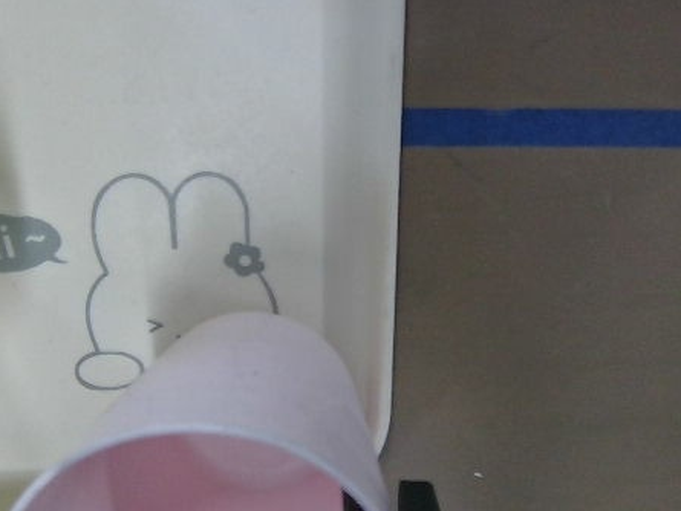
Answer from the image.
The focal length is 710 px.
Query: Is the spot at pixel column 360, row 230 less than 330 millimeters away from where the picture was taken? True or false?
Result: true
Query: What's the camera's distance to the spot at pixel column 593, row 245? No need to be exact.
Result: The spot at pixel column 593, row 245 sits about 199 millimeters away.
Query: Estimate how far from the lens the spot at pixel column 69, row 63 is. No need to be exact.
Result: 178 millimeters, roughly.
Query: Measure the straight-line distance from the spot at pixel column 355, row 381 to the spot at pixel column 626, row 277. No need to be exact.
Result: Looks like 83 millimeters.
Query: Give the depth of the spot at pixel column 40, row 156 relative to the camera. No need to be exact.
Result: Roughly 184 millimeters.
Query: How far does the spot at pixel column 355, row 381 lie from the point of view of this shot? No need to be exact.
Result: Its depth is about 205 millimeters.
